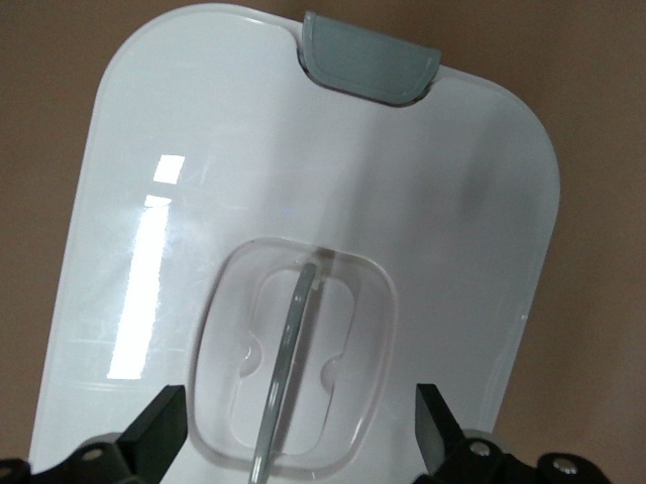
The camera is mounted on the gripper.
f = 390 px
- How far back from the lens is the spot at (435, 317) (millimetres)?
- about 239 mm
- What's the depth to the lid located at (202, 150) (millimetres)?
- about 217 mm
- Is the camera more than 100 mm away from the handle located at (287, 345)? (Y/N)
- Y
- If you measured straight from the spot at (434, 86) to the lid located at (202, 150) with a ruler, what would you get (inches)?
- about 5.4 in
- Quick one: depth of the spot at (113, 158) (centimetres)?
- about 21.3 cm
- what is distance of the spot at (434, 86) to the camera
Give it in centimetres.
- about 22.5 cm
